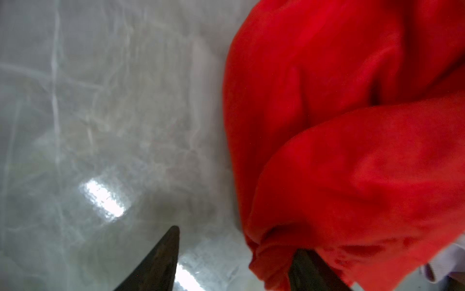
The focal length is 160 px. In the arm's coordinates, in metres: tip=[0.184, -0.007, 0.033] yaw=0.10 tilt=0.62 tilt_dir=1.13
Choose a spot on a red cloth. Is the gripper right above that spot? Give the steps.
Red cloth: at (344, 92)
Where the gripper would land: (217, 220)
Gap right in the picture ≈ 0.051 m
Gap up in the picture ≈ 0.074 m
Picture right, in the arm's axes = (cos(yaw), sin(yaw)) = (cos(0.10), sin(0.10)) = (0.995, 0.100)
Picture up, in the arm's axes = (-sin(yaw), cos(yaw)) = (-0.100, 0.995)
Move = gap right × picture right + gap up × picture up = 0.051 × (0.995, 0.100) + 0.074 × (-0.100, 0.995) = (0.043, 0.079) m
New position = tip + move = (0.184, -0.007) + (0.043, 0.079) = (0.227, 0.072) m
Length of the move = √(0.043² + 0.079²) = 0.090 m
Lined up (within 0.02 m)? 0.090 ≥ 0.02, so no
